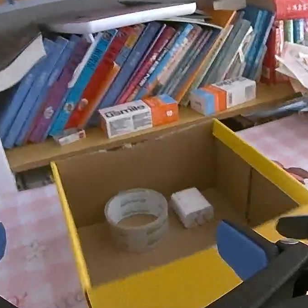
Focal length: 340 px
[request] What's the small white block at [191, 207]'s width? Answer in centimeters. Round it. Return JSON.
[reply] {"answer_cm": 5}
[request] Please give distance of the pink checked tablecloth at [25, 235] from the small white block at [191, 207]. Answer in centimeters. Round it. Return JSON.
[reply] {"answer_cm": 24}
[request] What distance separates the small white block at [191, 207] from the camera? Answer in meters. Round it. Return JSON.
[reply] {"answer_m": 0.44}
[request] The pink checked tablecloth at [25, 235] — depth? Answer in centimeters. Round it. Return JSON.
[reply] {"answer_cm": 48}
